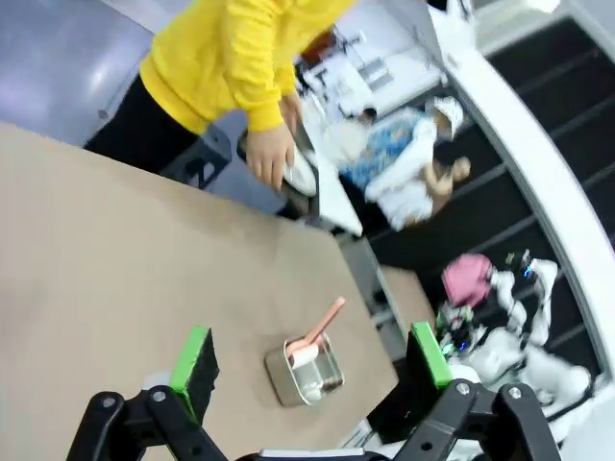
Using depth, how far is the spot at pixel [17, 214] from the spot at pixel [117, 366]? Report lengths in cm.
22.7
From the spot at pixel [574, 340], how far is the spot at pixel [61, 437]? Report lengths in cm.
373.9
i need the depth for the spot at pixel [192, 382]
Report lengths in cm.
10.5
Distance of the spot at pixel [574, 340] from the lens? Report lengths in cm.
255.2
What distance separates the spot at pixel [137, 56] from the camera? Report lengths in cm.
220.6
